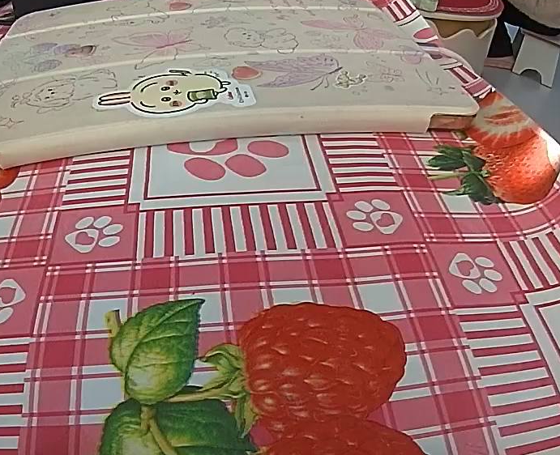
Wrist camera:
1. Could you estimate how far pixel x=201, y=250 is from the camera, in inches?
6.1 in
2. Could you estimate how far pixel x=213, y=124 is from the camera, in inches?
7.8 in
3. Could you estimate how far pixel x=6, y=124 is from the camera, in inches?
7.4 in
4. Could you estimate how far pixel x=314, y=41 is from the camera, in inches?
10.2 in
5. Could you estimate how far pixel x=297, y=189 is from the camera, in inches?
7.2 in
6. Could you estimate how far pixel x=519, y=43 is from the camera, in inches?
65.5 in
